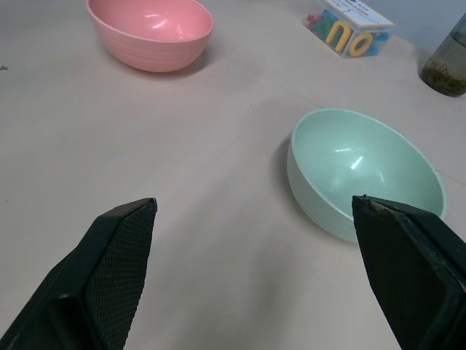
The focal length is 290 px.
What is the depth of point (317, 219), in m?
0.226
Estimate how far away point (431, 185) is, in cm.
24.4
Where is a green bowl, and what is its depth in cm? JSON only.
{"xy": [345, 154], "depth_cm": 29.5}
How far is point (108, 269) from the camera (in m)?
0.065
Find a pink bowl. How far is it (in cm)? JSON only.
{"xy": [151, 41], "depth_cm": 27.3}
